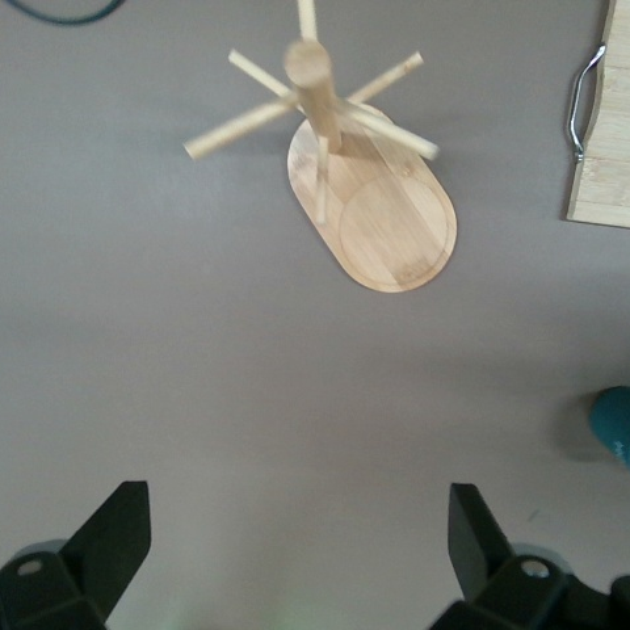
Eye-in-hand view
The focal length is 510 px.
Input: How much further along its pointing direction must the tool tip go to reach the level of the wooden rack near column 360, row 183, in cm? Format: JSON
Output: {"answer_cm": 40.2}
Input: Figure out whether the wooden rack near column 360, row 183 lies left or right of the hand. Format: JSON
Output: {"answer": "right"}
